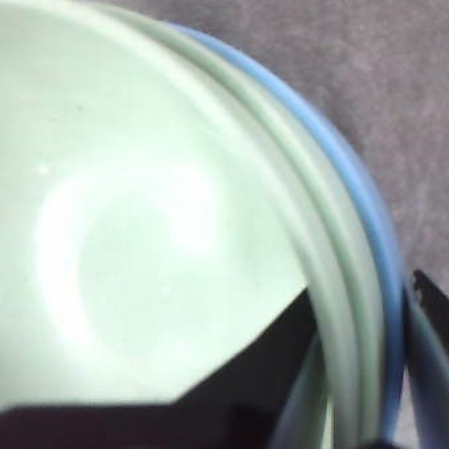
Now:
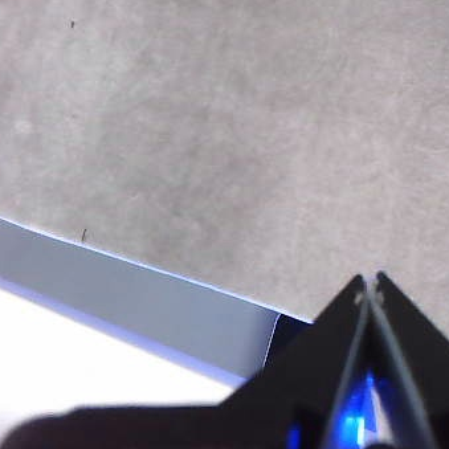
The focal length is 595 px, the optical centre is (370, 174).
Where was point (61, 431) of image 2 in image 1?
on the gripper
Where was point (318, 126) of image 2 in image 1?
out of view
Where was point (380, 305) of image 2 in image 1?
on the gripper
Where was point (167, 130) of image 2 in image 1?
out of view
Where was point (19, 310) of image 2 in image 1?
out of view
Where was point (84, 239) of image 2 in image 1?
out of view
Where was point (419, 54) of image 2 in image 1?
out of view
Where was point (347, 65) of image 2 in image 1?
out of view
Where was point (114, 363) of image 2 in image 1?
out of view
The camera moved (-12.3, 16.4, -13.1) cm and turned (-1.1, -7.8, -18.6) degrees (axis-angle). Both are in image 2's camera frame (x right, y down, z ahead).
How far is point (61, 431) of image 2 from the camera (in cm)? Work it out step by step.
Same point in image 1: it moves with the camera, so can't triangulate
Depth ≈ 5.5 cm
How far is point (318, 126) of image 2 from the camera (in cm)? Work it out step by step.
Same point in image 1: out of view, so can't triangulate
Depth ≈ 36.5 cm
